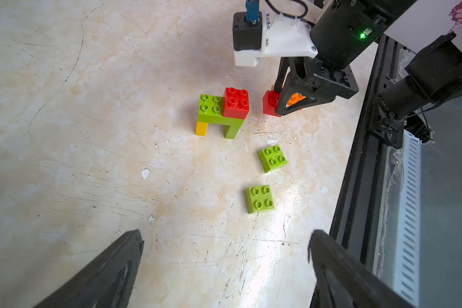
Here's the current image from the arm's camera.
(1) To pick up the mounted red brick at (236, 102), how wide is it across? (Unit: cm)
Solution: 3.3cm
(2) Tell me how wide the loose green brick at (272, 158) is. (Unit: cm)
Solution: 3.6cm
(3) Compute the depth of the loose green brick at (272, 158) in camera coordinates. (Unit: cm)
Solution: 27.7cm
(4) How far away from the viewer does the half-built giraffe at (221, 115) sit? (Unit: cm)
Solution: 24.6cm
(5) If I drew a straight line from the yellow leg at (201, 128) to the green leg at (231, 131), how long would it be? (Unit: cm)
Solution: 4.7cm
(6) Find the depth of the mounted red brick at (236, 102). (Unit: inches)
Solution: 9.4in
